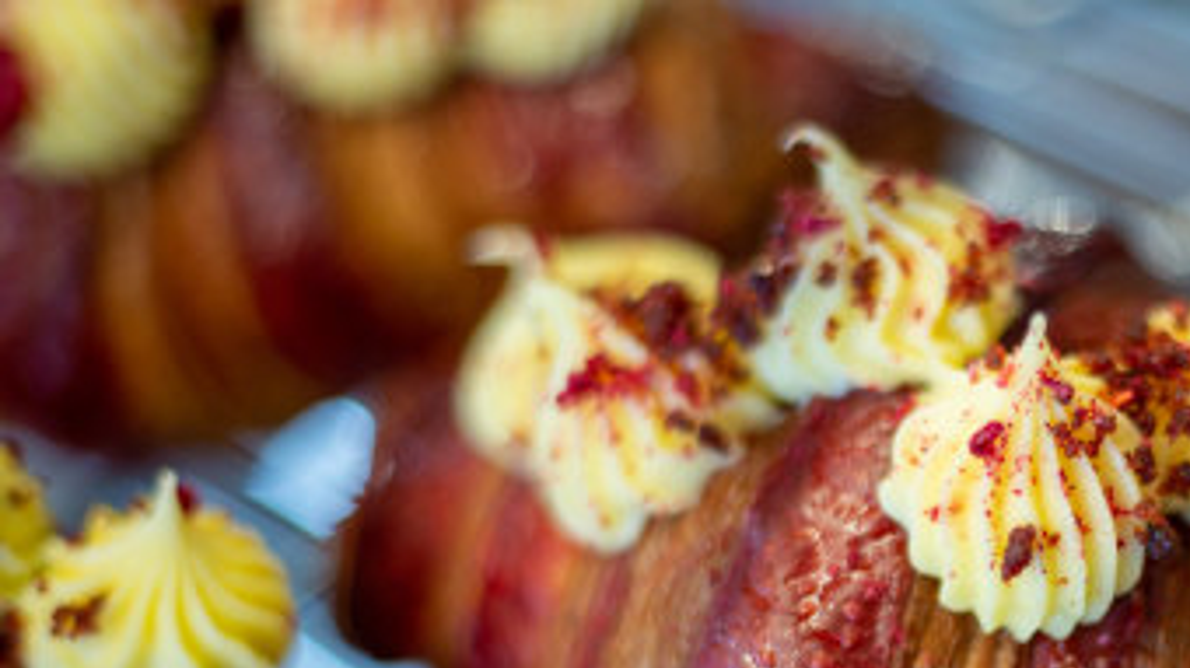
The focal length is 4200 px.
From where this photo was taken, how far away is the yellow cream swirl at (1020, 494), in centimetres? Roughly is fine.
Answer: 40 centimetres.
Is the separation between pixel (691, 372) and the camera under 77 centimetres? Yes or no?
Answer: Yes.
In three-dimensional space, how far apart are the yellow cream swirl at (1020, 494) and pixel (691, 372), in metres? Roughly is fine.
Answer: 0.04 metres.
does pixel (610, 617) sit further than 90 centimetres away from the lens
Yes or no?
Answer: No.
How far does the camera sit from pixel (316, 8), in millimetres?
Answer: 486 millimetres.
